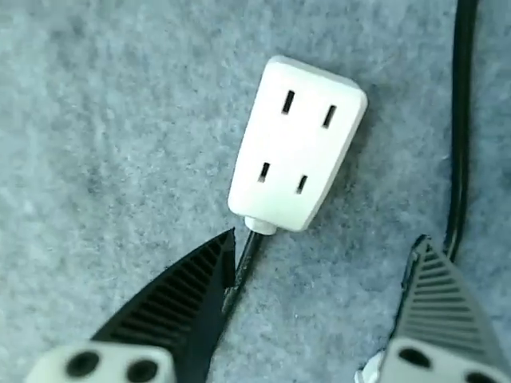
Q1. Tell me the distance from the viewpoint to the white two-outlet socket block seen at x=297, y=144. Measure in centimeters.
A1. 11.0 cm.

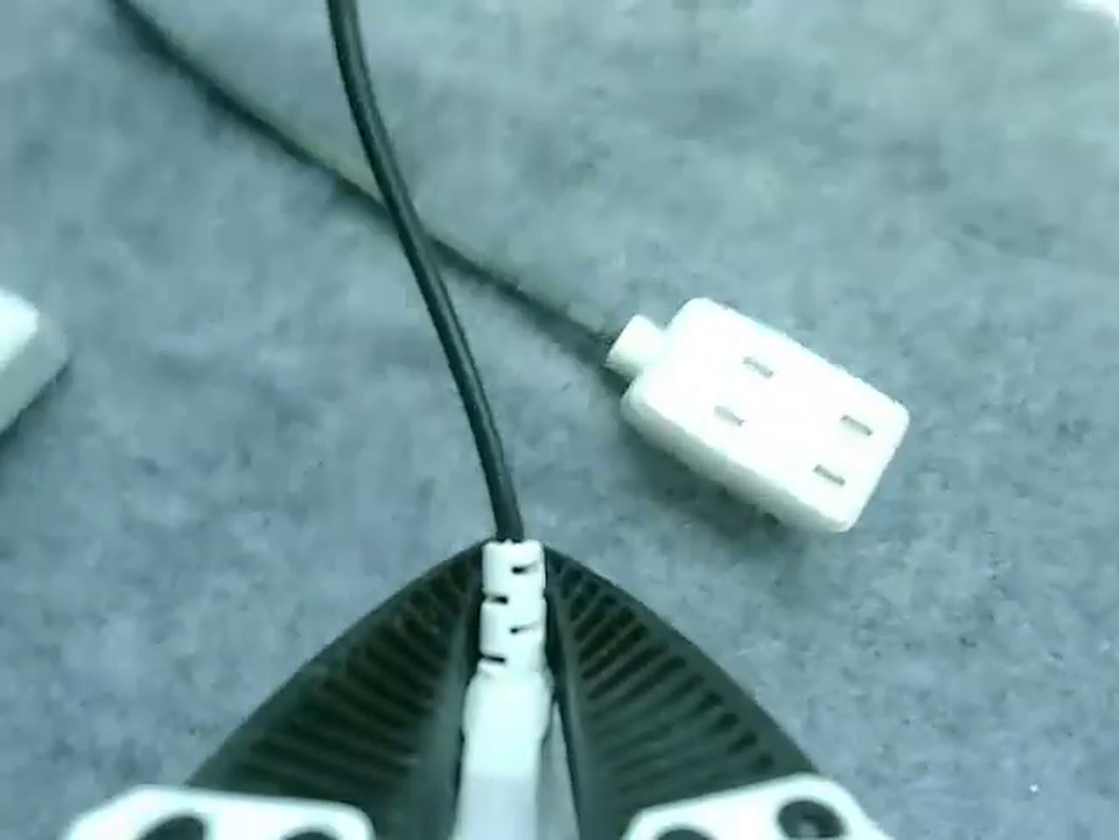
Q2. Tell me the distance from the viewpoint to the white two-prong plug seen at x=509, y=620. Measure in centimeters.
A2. 11.2 cm.

